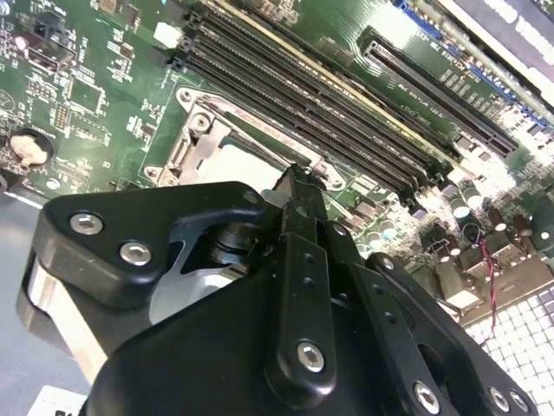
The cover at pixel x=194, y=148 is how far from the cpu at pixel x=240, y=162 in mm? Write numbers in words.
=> Twenty-five millimetres.
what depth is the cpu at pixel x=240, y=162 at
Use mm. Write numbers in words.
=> One hundred eighty-four millimetres.
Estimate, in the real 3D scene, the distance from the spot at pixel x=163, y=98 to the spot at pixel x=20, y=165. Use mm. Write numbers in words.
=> One hundred twelve millimetres.
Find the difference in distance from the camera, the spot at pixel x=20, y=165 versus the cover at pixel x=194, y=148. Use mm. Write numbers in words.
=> Twenty-seven millimetres.
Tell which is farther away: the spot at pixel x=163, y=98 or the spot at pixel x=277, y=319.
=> The spot at pixel x=163, y=98.
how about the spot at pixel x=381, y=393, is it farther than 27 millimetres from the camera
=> Yep.
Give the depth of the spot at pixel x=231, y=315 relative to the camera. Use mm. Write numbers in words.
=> Seventy-two millimetres.
